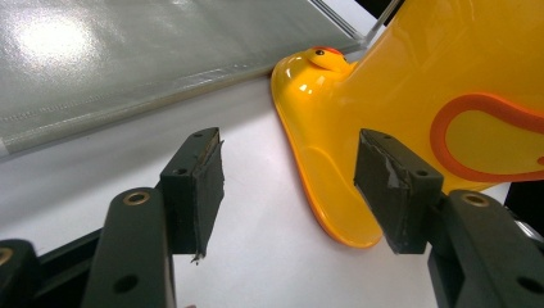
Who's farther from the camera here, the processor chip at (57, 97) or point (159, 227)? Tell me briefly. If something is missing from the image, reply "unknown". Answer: unknown
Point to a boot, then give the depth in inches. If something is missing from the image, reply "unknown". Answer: (417, 84), 7.0 inches
